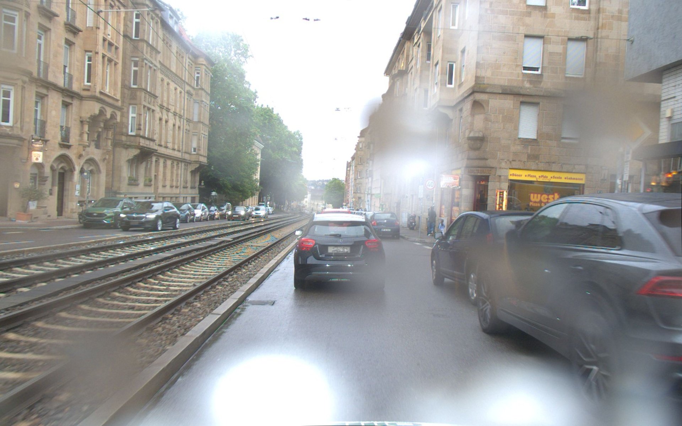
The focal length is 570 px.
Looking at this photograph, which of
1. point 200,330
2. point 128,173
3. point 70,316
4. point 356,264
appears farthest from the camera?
point 128,173

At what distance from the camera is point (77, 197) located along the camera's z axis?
119ft

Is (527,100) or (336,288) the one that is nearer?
(336,288)

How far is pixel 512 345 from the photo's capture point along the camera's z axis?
6.53 m

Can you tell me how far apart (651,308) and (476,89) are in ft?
85.4

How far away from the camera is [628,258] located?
13.8 feet

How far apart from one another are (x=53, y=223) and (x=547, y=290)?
30585mm

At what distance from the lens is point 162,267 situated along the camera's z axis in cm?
1284

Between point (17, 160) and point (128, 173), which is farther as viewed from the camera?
point (128, 173)

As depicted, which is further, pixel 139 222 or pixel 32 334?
pixel 139 222

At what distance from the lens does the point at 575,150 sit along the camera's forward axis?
95.0 ft

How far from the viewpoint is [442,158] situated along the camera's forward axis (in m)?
36.9

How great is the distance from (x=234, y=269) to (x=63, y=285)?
14.5 ft

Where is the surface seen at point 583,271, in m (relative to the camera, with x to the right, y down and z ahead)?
(1.92, 0.47, 4.63)

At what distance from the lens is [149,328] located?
6.99 meters

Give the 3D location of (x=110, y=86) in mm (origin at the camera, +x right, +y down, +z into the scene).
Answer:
(-15922, -7904, 38693)

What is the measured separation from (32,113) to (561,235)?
31545 mm

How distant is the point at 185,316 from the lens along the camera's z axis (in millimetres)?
7780

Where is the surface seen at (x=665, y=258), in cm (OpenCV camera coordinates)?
(216, 31, 388)

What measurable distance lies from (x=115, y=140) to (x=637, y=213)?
4438 centimetres

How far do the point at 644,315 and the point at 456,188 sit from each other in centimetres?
3024

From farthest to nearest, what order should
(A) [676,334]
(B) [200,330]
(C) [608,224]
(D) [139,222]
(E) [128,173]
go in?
(E) [128,173] > (D) [139,222] > (B) [200,330] > (C) [608,224] > (A) [676,334]

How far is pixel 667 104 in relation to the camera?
12501mm
